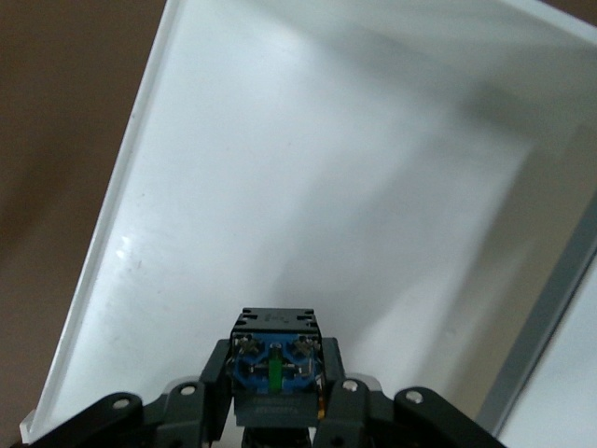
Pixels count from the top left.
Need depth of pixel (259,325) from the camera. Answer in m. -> about 0.141 meters
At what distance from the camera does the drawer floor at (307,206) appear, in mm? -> about 212 millimeters
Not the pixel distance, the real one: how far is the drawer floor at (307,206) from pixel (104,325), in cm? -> about 15.5 centimeters
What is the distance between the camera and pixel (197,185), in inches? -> about 8.4 inches
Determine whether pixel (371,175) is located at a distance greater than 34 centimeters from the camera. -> no
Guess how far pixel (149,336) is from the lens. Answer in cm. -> about 23.4 centimeters
